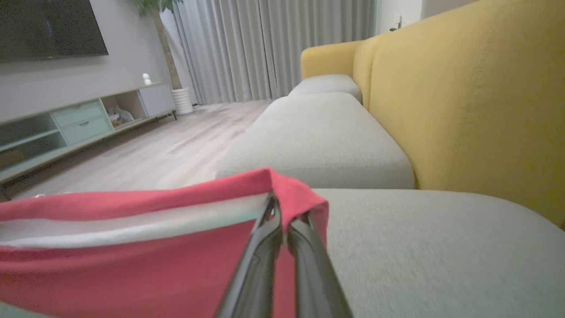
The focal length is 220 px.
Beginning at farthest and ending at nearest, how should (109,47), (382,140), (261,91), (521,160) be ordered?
1. (261,91)
2. (109,47)
3. (382,140)
4. (521,160)

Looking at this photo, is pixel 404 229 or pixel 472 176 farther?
pixel 472 176

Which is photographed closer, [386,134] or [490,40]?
[490,40]

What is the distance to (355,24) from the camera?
298.4 cm

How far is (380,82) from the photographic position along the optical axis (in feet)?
3.602

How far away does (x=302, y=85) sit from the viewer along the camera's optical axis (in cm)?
199.9

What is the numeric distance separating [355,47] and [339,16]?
1.046m

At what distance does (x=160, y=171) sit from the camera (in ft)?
4.984

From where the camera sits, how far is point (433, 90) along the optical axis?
0.498 meters

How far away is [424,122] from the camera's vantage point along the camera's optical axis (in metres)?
0.540

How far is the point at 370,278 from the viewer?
0.753 ft

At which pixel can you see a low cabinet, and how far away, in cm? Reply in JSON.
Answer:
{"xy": [79, 119], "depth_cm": 180.6}

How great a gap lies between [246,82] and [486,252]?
151.87 inches

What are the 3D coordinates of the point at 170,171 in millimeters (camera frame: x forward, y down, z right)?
(1502, -41, -782)

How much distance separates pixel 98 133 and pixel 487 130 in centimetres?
263.6

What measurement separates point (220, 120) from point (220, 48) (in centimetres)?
155.9

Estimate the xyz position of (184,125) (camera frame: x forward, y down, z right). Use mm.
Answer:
(2689, -644, -1225)

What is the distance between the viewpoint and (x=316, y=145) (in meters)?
0.642
